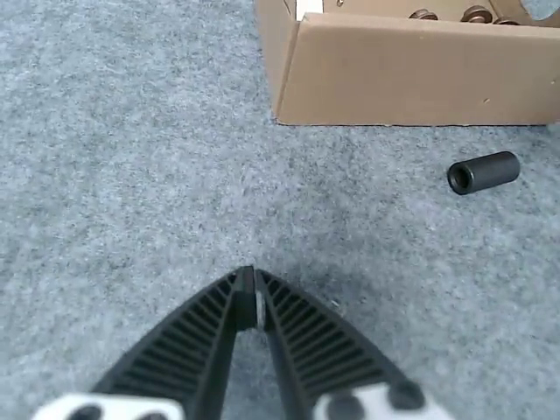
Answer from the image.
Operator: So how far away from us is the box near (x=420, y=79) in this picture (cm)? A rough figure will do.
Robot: 21 cm
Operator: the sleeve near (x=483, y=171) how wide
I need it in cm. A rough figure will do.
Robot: 2 cm
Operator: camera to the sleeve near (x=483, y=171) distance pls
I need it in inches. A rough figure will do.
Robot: 8 in
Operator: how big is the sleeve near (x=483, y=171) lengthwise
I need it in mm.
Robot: 41 mm
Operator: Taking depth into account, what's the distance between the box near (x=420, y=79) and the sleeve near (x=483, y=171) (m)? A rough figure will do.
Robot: 0.06 m
